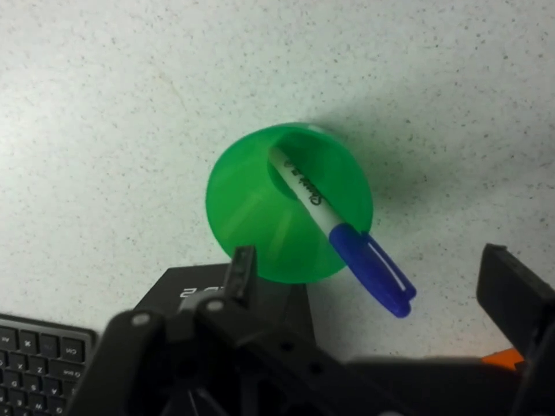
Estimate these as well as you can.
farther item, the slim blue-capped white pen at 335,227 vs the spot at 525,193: spot at 525,193
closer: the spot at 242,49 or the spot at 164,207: spot at 242,49
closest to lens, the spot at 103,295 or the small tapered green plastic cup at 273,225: small tapered green plastic cup at 273,225
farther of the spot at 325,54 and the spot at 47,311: spot at 47,311
